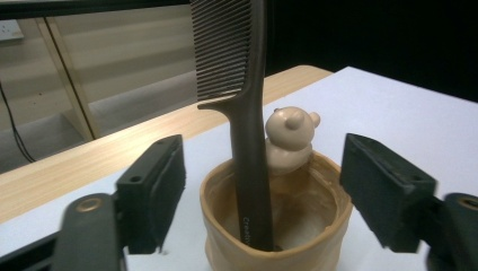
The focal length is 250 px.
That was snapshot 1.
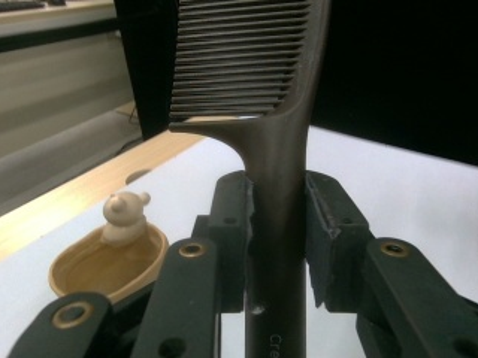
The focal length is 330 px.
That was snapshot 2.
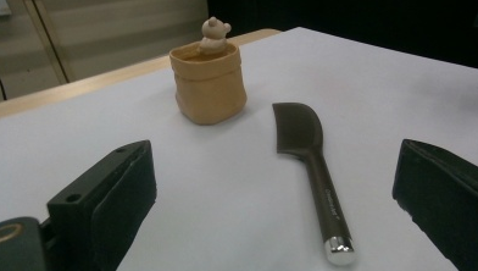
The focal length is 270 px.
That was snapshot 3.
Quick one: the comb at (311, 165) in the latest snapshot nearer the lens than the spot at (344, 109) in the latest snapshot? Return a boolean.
true
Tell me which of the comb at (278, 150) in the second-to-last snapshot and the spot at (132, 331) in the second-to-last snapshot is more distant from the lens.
the comb at (278, 150) in the second-to-last snapshot
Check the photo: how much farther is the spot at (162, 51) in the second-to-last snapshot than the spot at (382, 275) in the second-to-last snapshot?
approximately 1.233 meters
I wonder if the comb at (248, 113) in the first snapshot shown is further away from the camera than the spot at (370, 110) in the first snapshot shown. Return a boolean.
false
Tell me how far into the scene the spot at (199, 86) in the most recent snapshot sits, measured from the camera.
approximately 0.277 meters
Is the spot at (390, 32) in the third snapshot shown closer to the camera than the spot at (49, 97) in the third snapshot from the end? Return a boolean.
true
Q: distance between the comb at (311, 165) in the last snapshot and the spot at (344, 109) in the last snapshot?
approximately 0.140 meters
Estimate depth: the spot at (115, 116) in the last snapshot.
approximately 0.326 meters
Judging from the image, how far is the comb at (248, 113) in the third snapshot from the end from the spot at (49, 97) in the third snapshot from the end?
approximately 1.273 meters
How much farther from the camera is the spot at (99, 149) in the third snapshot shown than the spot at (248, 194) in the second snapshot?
0.187 meters
